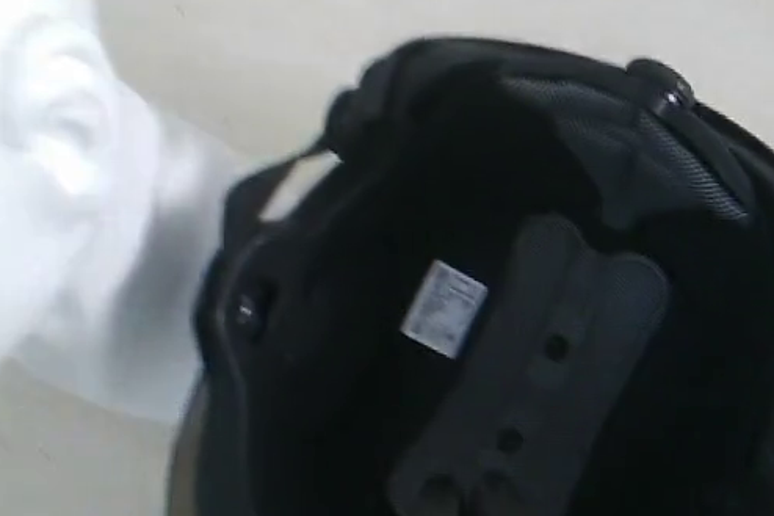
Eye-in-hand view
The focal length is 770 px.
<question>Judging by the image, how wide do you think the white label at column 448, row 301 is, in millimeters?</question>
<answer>30 mm</answer>
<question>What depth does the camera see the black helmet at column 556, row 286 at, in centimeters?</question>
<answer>37.6 cm</answer>
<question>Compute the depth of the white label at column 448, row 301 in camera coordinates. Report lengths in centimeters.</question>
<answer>37.5 cm</answer>
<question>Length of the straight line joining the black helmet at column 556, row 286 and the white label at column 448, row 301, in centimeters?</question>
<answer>5.3 cm</answer>
